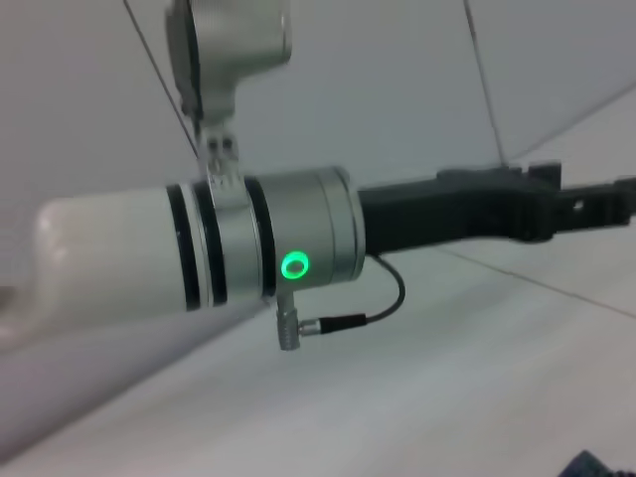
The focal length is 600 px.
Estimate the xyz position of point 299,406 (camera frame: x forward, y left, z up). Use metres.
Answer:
(0.536, 0.021, -0.149)

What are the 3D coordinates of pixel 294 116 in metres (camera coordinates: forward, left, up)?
(0.695, 0.033, 0.142)

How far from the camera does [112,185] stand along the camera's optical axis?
0.636 m

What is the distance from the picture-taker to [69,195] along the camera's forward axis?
0.622 metres

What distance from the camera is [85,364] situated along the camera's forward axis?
26.48 inches

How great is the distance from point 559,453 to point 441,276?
10.53 inches

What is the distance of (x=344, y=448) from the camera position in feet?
1.545

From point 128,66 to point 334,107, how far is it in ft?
0.766

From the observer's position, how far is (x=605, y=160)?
2.444ft

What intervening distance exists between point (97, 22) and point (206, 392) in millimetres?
377

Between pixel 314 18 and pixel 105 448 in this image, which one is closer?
pixel 105 448

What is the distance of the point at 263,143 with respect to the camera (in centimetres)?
69.0

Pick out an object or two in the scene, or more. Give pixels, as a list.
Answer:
- shorts (596, 465)

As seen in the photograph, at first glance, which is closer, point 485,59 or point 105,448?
point 105,448

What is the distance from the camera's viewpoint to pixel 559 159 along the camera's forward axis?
79.2 centimetres

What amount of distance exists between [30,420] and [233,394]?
0.790ft

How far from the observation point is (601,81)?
88.0 centimetres

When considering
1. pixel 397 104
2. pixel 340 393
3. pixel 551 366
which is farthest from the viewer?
pixel 397 104
